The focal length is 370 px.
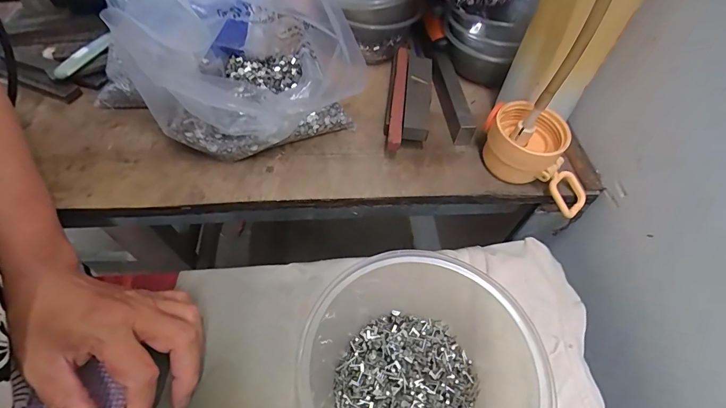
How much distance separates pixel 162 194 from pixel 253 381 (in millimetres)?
170

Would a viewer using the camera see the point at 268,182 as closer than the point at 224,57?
Yes

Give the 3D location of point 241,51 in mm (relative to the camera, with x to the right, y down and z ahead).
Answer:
(-119, -149, 366)

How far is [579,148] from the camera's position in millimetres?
380

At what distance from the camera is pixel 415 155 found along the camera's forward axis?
0.365 metres

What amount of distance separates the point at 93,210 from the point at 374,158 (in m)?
0.244

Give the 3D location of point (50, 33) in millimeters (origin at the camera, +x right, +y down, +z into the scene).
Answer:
(-337, -184, 403)

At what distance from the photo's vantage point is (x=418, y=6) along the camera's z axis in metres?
0.380

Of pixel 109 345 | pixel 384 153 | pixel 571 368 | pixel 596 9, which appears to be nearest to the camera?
pixel 109 345

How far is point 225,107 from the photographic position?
0.328m

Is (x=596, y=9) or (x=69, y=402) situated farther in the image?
(x=596, y=9)

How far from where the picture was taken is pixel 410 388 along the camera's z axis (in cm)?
25.6

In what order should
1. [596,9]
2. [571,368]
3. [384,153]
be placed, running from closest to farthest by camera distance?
[596,9], [571,368], [384,153]

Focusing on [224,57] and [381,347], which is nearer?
[381,347]

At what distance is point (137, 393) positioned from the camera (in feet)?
0.744

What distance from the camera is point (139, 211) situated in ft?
1.027

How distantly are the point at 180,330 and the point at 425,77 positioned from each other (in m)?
0.312

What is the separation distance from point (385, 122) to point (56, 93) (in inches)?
12.54

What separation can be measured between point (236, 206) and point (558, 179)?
0.937 feet

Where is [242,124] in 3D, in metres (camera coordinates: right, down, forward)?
(-0.107, -0.071, 0.332)

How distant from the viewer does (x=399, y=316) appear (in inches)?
11.34

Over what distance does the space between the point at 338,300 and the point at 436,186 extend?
0.137 metres

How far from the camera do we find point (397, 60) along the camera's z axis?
15.99 inches
